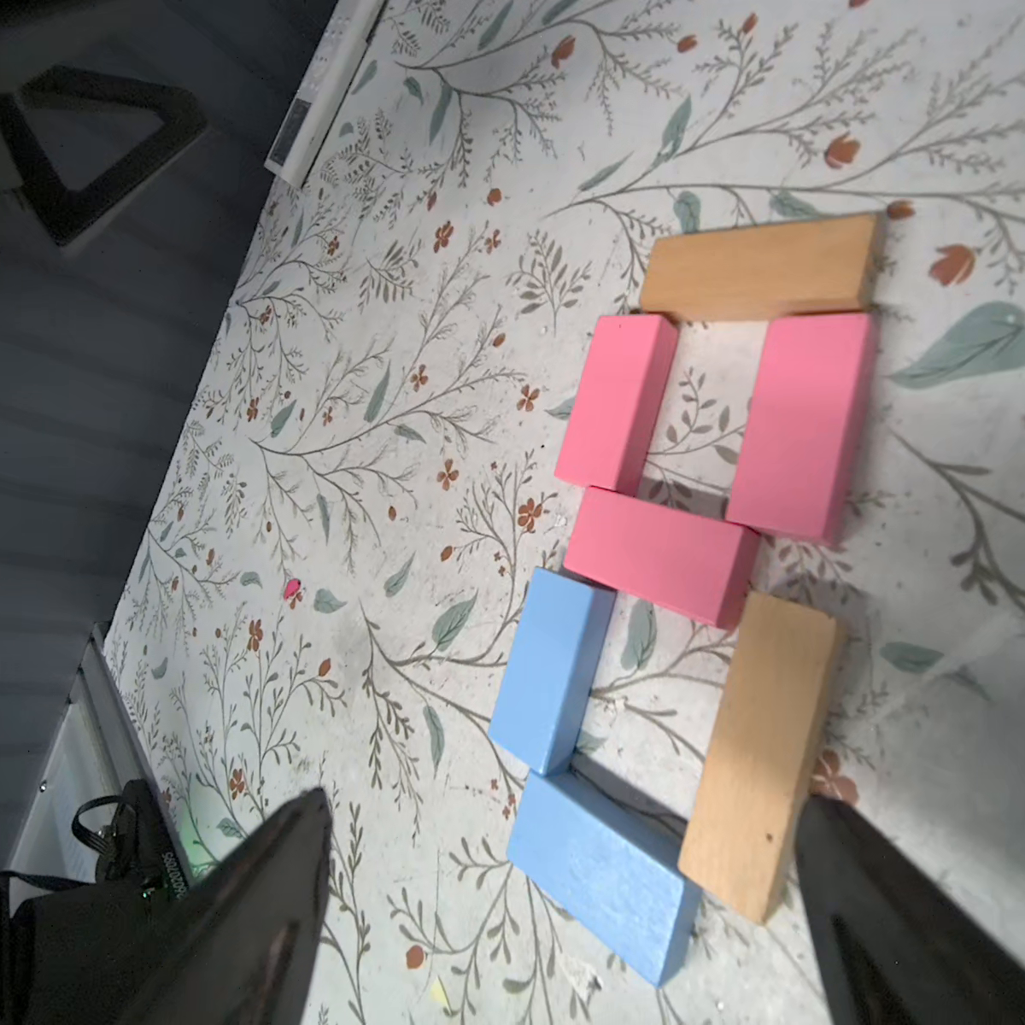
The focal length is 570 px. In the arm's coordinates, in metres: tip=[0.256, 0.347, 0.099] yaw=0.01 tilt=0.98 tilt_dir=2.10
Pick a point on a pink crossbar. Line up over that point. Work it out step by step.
Pink crossbar: at (809, 407)
Where the gripper would land: (743, 790)
Gap right in the image ≈ 0.030 m
Gap up in the image ≈ 0.095 m
Image right, in the arm's axes = (cos(yaw), sin(yaw)) = (cos(0.01), sin(0.01)) = (1.000, 0.010)
Image up, in the arm's axes = (-sin(yaw), cos(yaw)) = (-0.010, 1.000)
Move = gap right × image right + gap up × image up = 0.030 × (1.000, 0.010) + 0.095 × (-0.010, 1.000) = (0.029, 0.095) m
Target = tip + move = (0.256, 0.347) + (0.029, 0.095) = (0.285, 0.442) m
Distance to move = √(0.029² + 0.095²) = 0.099 m
Lined up to begin with (within 0.02 m)? 0.099 ≥ 0.02, so no
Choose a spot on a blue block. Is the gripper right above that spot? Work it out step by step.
Blue block: at (587, 848)
Where the gripper would land: (743, 790)
Gap right in the image ≈ -0.051 m
Gap up in the image ≈ -0.018 m
Image right, in the arm's axes = (cos(yaw), sin(yaw)) = (cos(0.01), sin(0.01)) = (1.000, 0.010)
Image up, in the arm's axes = (-sin(yaw), cos(yaw)) = (-0.010, 1.000)
Move = gap right × image right + gap up × image up = -0.051 × (1.000, 0.010) + (-0.018) × (-0.010, 1.000) = (-0.051, -0.019) m
Target = tip + move = (0.256, 0.347) + (-0.051, -0.019) = (0.205, 0.328) m
Distance to move = √((-0.051)² + (-0.019)²) = 0.054 m
Lined up (within 0.02 m)? 0.054 ≥ 0.02, so no
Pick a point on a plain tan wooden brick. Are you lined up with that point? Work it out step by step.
Plain tan wooden brick: at (775, 699)
Where the gripper would land: (743, 790)
Gap right in the image ≈ 0.011 m
Gap up in the image ≈ 0.022 m
Image right, in the arm's axes = (cos(yaw), sin(yaw)) = (cos(0.01), sin(0.01)) = (1.000, 0.010)
Image up, in the arm's axes = (-sin(yaw), cos(yaw)) = (-0.010, 1.000)
Move = gap right × image right + gap up × image up = 0.011 × (1.000, 0.010) + 0.022 × (-0.010, 1.000) = (0.011, 0.022) m
Target = tip + move = (0.256, 0.347) + (0.011, 0.022) = (0.267, 0.369) m
Distance to move = √(0.011² + 0.022²) = 0.025 m
Lined up (within 0.02 m)? 0.025 ≥ 0.02, so no
